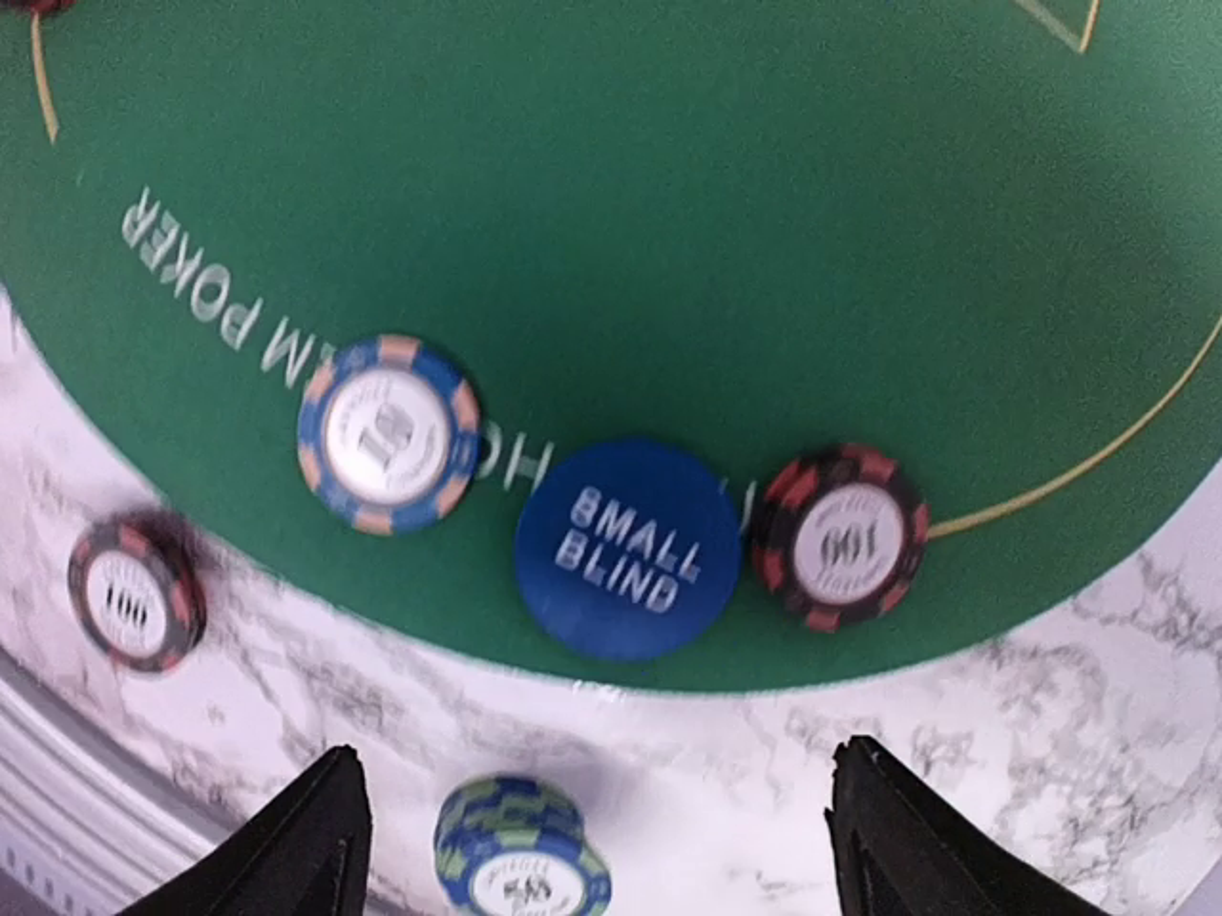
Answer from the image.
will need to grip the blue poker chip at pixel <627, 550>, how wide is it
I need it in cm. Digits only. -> 4.7
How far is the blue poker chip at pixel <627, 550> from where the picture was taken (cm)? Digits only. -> 13.6
